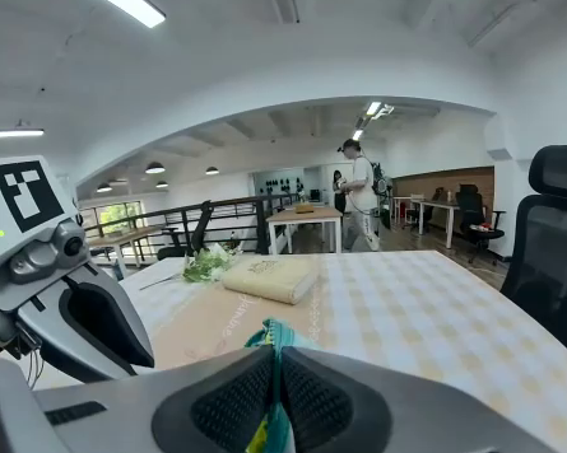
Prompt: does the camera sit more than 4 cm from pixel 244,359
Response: yep

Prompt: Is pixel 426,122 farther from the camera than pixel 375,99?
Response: yep

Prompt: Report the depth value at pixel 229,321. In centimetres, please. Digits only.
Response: 35

